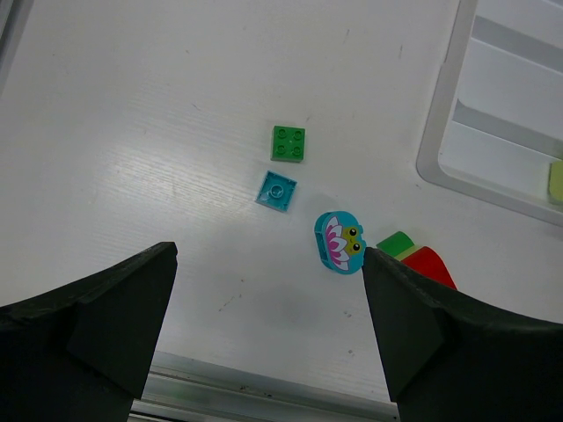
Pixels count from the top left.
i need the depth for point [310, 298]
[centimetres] 36.1 cm.
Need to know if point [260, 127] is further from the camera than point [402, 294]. Yep.
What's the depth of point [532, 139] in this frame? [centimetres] 38.9 cm.
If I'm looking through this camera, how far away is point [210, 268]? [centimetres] 34.6 cm.
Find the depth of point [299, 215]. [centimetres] 36.1 cm.
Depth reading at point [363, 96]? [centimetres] 37.5 cm.
